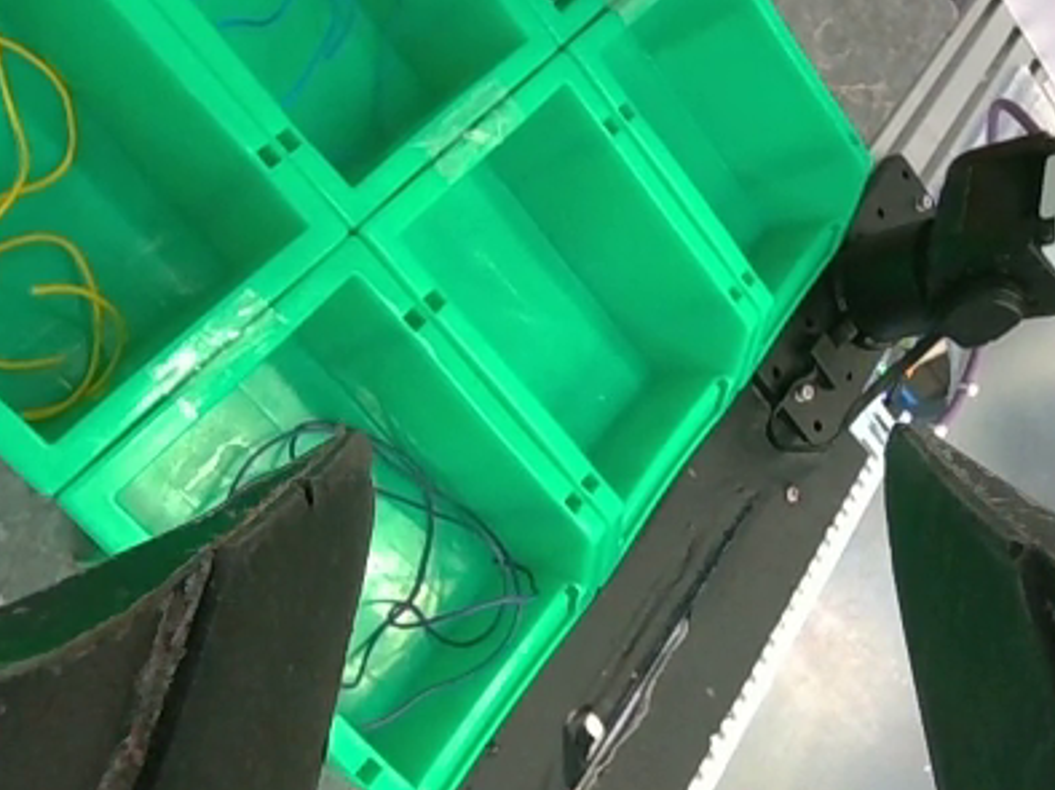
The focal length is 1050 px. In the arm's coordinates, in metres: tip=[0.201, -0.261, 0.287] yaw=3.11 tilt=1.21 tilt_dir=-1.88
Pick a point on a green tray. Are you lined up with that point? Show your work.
Green tray: pixel (346, 349)
Spot straight below the gripper: (164, 535)
Error right in the image ≈ 0.051 m
Error up in the image ≈ 0.068 m
Image right, in the arm's axes = (cos(yaw), sin(yaw)) = (cos(3.11), sin(3.11)) = (-1.000, 0.032)
Image up, in the arm's axes = (-sin(yaw), cos(yaw)) = (-0.032, -1.000)
Move = error right * image right + error up * image up = 0.051 * (-1.000, 0.032) + 0.068 * (-0.032, -1.000) = (-0.053, -0.066) m
Goal = tip + move = (0.201, -0.261) + (-0.053, -0.066) = (0.148, -0.327) m
Distance to move = sqrt((-0.053)^2 + (-0.066)^2) = 0.085 m
Lined up (within 0.02 m)? 0.085 >= 0.02, so no
